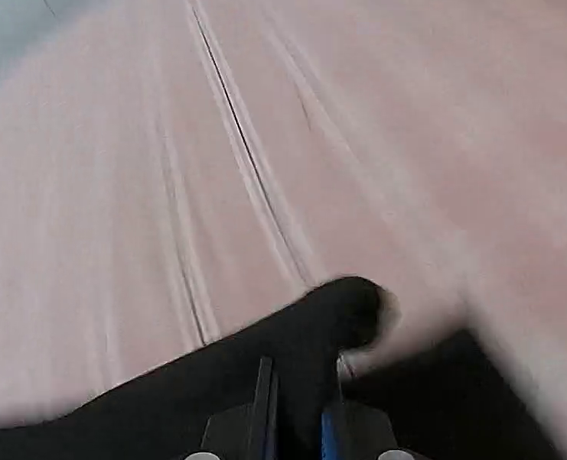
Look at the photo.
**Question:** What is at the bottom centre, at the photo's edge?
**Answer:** dark gripper fingers

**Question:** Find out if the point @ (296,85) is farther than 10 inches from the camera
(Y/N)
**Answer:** Y

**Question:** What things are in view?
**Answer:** black object, pinkish lined surface, gripper fingers

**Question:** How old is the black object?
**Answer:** The photo can't show how old it is.

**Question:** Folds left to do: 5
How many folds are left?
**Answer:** 5 folds

